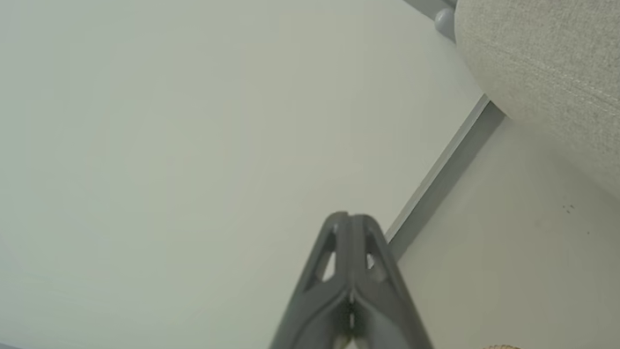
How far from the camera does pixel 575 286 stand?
0.54 metres

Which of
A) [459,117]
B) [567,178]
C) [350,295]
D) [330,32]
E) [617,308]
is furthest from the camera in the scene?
[459,117]

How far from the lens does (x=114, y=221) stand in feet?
2.61

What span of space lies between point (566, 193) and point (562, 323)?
0.19 meters

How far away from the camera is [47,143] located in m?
0.72

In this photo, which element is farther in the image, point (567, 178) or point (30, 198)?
point (30, 198)

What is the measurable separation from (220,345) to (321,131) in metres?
0.54

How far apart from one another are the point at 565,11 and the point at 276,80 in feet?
1.65

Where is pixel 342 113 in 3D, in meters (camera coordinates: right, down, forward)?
(0.057, -0.105, 0.752)

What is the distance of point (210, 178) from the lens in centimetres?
77.9

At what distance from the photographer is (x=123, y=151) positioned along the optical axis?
0.74 meters

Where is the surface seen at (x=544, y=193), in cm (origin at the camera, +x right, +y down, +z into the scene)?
(36.1, 2.9, 64.1)

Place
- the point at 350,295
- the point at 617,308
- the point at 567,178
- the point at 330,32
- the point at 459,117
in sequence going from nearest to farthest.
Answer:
the point at 350,295 → the point at 617,308 → the point at 567,178 → the point at 330,32 → the point at 459,117

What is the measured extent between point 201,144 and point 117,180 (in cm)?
15.8

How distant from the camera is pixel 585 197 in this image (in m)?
0.57

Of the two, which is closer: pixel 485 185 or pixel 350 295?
pixel 350 295

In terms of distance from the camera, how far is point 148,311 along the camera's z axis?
89.2cm

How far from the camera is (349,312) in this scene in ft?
0.27

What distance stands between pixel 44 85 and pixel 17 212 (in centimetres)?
24.3

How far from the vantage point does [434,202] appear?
0.88 m

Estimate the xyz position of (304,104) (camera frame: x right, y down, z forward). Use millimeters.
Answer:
(-8, -118, 738)

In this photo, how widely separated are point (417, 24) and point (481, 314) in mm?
475

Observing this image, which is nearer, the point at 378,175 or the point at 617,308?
the point at 617,308
